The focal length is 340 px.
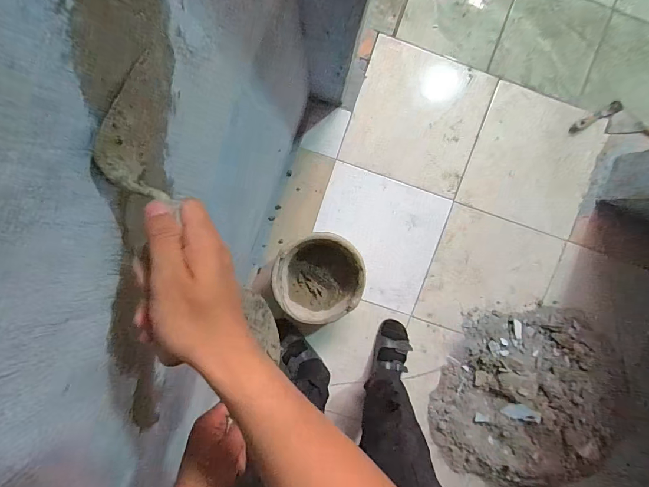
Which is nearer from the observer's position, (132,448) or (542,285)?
(132,448)

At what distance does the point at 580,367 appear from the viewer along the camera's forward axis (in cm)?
110.7

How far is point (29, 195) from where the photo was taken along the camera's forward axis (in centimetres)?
21.0

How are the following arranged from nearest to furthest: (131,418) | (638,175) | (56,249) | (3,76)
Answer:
(3,76), (56,249), (131,418), (638,175)

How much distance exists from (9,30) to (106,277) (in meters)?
0.216

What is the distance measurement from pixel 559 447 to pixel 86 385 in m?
1.375

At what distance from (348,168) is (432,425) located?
0.933 m

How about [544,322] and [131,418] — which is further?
[544,322]

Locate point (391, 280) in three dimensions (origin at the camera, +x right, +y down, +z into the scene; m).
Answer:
(0.223, 0.125, 1.139)

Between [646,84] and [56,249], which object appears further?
[646,84]

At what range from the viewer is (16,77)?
0.576 feet

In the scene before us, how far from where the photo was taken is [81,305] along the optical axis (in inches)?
11.93

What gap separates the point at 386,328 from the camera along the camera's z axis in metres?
1.143

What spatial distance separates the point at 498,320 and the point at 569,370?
25.5 centimetres

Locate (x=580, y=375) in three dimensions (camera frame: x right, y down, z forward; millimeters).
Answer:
(820, 421, 1089)

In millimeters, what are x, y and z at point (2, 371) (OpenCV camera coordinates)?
(-229, 91, 242)

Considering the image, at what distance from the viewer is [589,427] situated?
3.596 ft

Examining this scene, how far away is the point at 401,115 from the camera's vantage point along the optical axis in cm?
108.5

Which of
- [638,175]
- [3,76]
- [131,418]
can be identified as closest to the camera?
[3,76]

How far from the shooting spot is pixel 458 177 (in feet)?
3.629

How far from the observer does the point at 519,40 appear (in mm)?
1077

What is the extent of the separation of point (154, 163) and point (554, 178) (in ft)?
4.023

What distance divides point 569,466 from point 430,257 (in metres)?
0.840
